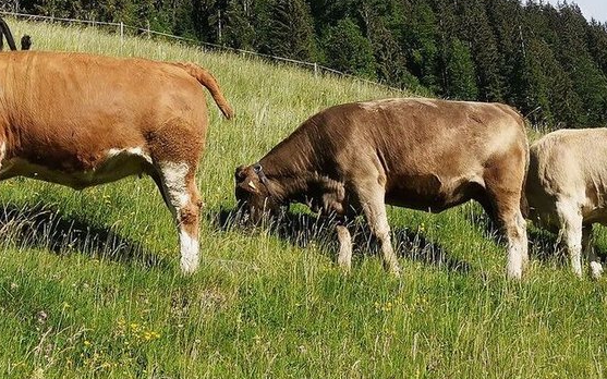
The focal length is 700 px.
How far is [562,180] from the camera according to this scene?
9574 mm

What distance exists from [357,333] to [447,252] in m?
3.73

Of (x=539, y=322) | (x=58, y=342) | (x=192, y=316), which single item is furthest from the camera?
(x=539, y=322)

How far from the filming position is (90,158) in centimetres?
611

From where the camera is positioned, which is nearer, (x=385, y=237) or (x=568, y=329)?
(x=568, y=329)

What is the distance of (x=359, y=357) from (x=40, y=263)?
2780 millimetres

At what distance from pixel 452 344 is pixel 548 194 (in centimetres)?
455

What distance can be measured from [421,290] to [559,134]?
433 centimetres

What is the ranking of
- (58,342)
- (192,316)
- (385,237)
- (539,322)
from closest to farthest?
(58,342)
(192,316)
(539,322)
(385,237)

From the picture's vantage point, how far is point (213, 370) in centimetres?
458

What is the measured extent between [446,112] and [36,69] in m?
4.76

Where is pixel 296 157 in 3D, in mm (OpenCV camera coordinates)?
(-98, -430, 8974)

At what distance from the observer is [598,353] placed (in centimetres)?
622

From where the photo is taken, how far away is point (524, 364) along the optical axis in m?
5.56

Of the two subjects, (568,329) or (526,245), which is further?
(526,245)

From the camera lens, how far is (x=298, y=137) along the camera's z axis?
9.14 metres

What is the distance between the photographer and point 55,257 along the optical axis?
20.5 ft

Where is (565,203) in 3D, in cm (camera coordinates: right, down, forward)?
(336, 13, 950)

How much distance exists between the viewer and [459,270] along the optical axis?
851 cm

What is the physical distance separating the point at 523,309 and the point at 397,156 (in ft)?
7.72

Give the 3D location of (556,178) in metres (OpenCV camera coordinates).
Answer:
(3.31, -0.19, 9.63)

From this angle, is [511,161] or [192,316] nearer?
[192,316]

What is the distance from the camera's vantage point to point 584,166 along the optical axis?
31.3 feet
